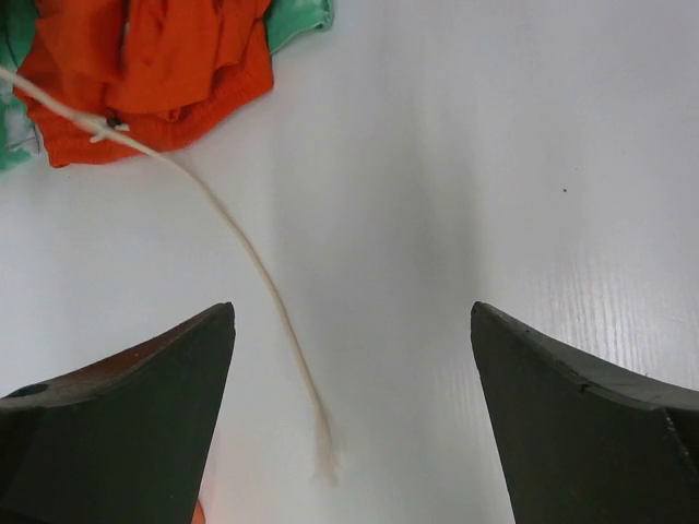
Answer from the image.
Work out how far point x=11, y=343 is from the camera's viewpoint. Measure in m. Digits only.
0.435
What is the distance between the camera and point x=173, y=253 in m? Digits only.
0.375
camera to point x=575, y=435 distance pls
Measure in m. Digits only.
0.079
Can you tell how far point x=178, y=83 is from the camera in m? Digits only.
0.310
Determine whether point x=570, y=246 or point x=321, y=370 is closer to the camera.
point x=570, y=246
